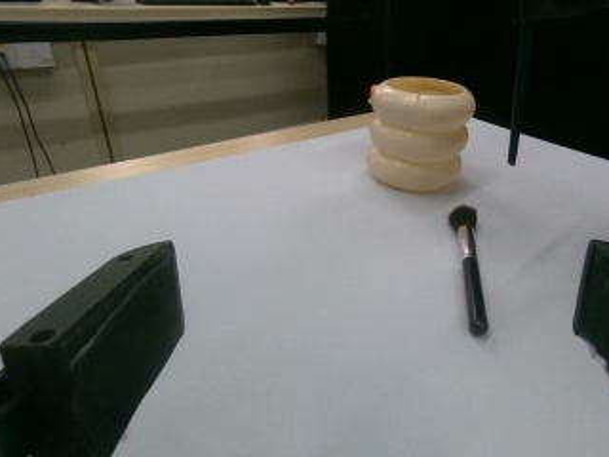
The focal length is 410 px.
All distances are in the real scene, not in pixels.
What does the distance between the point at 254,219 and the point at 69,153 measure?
51.36 inches

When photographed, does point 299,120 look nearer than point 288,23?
No

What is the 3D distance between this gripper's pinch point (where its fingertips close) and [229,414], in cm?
14.0

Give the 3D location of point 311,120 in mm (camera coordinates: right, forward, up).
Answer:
(37, 2008, 522)

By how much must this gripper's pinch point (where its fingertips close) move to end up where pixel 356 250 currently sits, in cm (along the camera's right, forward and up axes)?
(2.5, 22.0, -1.0)

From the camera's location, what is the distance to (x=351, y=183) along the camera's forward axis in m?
0.438

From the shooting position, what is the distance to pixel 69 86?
1348mm

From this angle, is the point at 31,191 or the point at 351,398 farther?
the point at 31,191

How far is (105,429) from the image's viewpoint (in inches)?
2.59

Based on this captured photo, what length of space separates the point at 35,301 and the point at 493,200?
39.7 centimetres

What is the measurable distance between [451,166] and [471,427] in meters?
0.278

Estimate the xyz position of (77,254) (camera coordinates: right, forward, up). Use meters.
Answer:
(-0.171, 0.324, -0.019)

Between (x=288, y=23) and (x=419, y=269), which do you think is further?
(x=288, y=23)

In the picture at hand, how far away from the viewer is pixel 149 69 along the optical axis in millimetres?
1479

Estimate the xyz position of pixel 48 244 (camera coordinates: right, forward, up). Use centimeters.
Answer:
(-19.8, 33.5, -1.3)

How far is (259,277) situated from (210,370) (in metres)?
0.085

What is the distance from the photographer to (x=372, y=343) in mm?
248

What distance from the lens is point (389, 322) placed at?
0.863ft

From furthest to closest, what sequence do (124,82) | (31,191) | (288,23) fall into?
1. (124,82)
2. (288,23)
3. (31,191)

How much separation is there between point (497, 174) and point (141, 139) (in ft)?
4.579

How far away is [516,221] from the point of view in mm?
374

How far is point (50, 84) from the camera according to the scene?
131.4 cm

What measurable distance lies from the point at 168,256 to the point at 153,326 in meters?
0.015

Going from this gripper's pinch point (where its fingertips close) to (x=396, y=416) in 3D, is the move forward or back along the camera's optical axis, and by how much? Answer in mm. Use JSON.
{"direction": "forward", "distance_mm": 94}

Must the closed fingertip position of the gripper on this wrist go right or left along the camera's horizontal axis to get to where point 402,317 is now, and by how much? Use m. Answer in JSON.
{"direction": "right", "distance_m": 0.047}

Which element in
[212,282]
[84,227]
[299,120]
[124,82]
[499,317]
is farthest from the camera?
[299,120]

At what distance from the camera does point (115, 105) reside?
4.798ft
